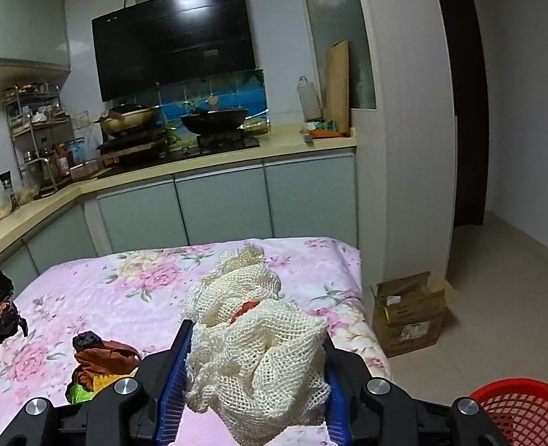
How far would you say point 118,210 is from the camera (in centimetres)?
119.7

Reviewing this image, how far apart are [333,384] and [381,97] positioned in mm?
1001

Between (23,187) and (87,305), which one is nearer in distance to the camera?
(87,305)

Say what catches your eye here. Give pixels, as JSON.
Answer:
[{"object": "wadded cream mesh net", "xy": [260, 355]}]

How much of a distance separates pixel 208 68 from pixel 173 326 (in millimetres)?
1434

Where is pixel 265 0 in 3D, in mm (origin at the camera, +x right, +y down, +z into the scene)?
(-20, -1256, 1420)

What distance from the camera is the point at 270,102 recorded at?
1645 millimetres

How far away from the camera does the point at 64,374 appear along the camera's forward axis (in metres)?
0.299

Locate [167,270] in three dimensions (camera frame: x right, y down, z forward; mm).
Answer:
(-189, 83, 523)

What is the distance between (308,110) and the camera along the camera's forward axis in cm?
160.6

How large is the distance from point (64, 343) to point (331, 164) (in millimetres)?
1114

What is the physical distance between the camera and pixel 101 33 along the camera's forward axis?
1.261 metres

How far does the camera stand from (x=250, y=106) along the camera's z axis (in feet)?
5.378

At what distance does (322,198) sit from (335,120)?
0.342 metres

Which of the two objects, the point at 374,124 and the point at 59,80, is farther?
the point at 59,80

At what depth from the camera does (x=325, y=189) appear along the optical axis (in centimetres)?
127.3

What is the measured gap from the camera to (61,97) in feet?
4.662

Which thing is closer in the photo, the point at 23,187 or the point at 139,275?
the point at 139,275
